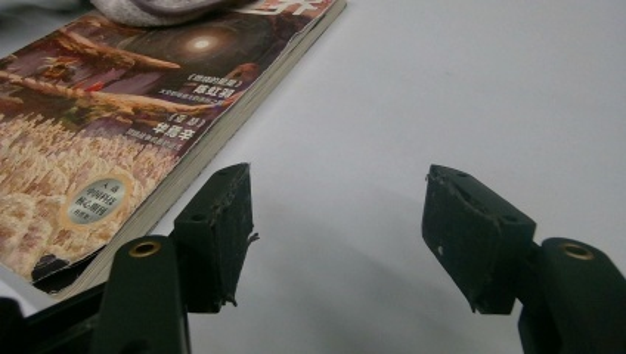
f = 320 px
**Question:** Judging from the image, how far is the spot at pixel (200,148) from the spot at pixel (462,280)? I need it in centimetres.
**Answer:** About 12.1 centimetres

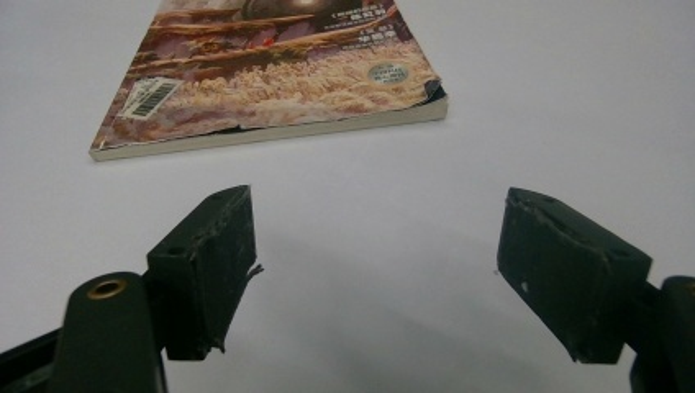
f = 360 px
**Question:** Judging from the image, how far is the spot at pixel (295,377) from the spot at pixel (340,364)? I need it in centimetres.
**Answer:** About 1.5 centimetres

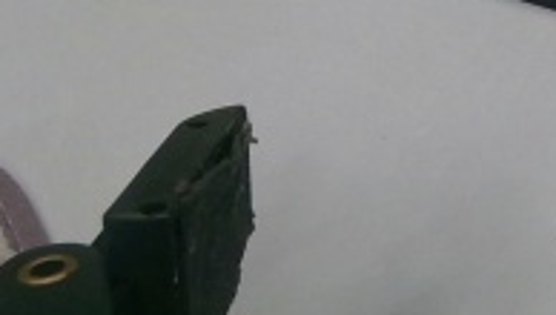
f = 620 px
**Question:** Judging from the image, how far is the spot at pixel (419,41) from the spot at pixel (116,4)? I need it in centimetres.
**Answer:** About 9.8 centimetres

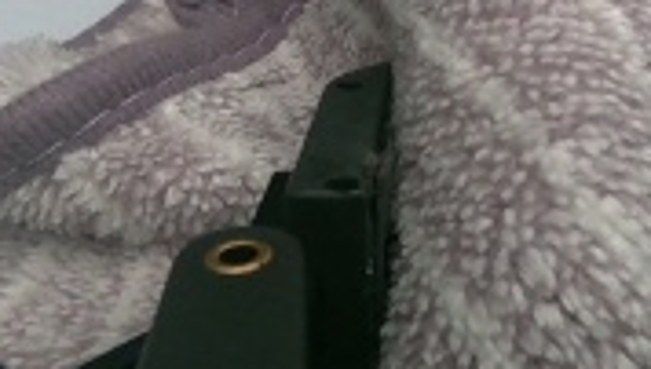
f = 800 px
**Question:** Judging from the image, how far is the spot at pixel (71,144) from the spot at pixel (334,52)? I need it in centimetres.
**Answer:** About 4.1 centimetres

